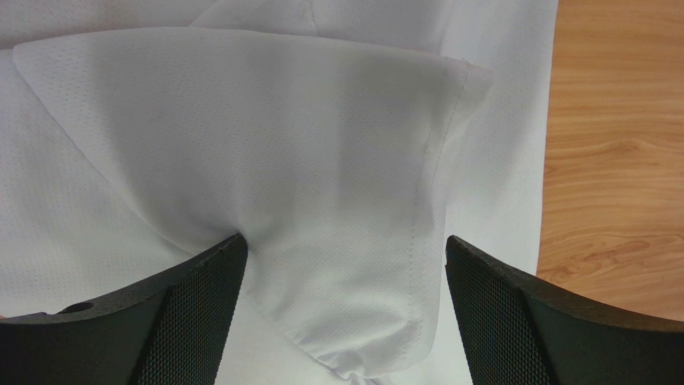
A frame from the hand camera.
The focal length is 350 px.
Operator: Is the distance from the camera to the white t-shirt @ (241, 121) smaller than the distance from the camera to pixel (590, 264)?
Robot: yes
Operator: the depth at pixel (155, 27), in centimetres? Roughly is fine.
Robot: I'd estimate 10 centimetres.
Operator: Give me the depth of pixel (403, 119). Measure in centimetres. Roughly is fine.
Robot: Close to 13 centimetres.
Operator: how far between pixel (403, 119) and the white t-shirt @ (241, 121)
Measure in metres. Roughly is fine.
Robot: It's about 0.06 metres.
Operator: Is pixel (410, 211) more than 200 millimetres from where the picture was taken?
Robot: no
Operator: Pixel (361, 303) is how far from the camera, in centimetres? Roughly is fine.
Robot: Depth: 17 centimetres.
